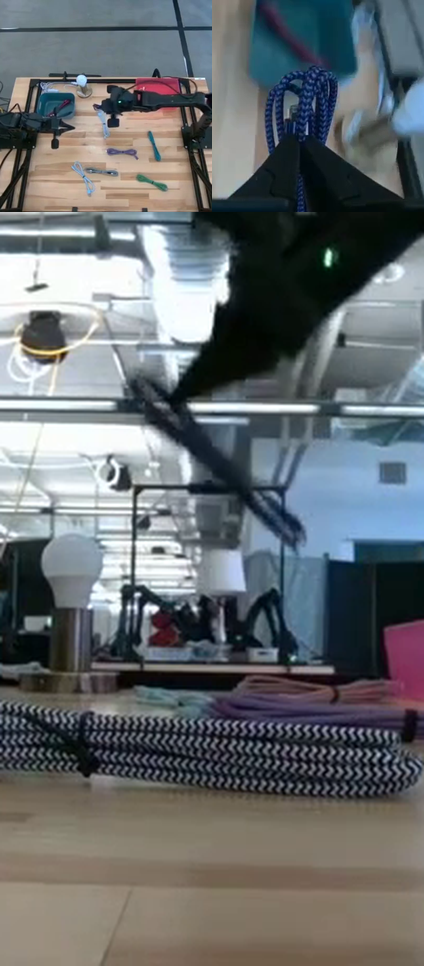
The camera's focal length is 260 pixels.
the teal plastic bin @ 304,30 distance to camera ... 450 mm.
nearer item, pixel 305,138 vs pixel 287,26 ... Pixel 305,138.
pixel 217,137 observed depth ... 301 mm.
